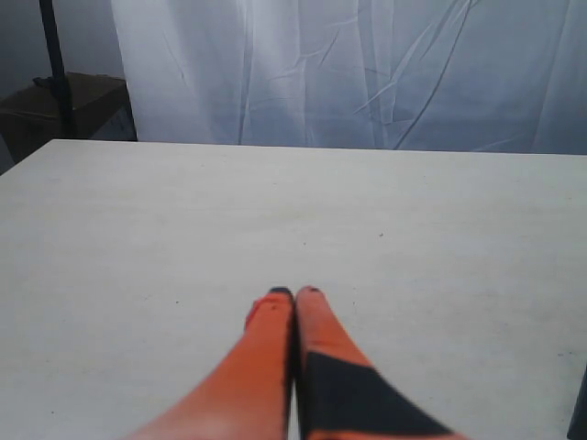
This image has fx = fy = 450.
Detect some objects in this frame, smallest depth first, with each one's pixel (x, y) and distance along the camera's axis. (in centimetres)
white plastic sheet: [479, 75]; 75.7 cm
black object: [59, 85]; 79.1 cm
brown cardboard box: [29, 119]; 81.4 cm

